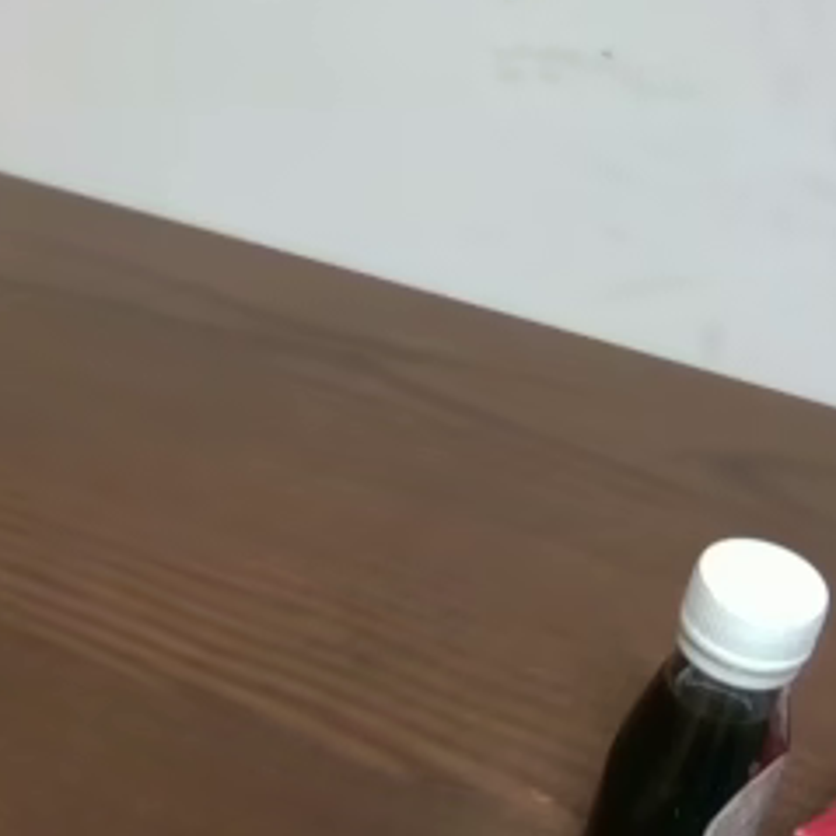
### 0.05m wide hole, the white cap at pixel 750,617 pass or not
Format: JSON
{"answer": true}

